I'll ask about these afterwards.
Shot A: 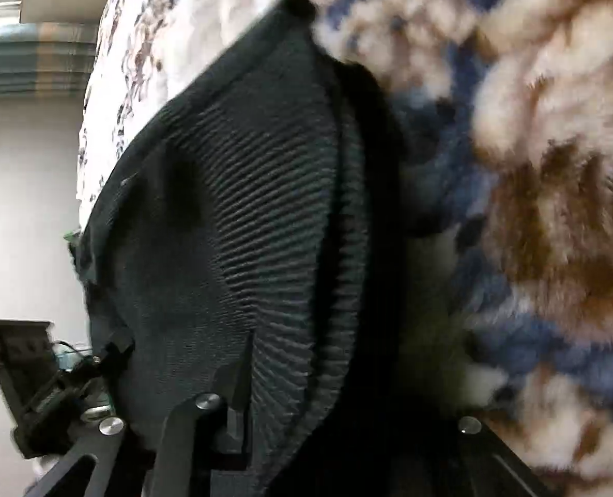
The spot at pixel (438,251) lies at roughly 4.0 inches from the camera.
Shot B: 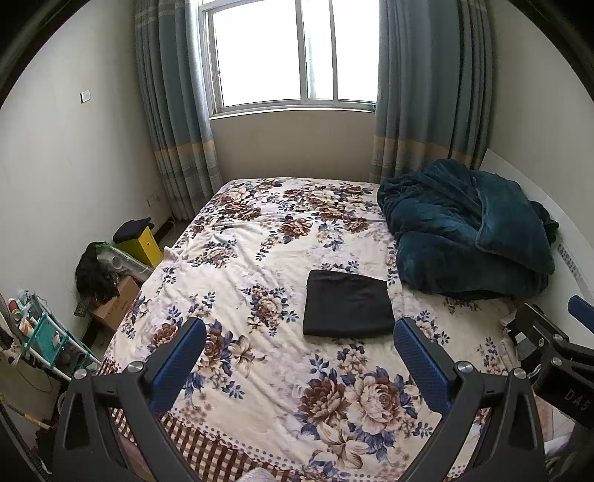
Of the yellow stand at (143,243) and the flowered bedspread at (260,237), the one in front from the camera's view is the flowered bedspread.
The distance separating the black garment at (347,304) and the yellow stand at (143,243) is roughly 59.4 inches.
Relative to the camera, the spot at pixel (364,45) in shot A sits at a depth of 4.2 inches.
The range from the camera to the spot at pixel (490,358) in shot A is 3.5 inches.
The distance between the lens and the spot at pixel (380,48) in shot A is 4.0 inches.
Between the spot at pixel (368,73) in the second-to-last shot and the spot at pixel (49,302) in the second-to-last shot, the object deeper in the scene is the spot at pixel (49,302) in the second-to-last shot.
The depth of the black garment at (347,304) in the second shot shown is 30.1 inches.
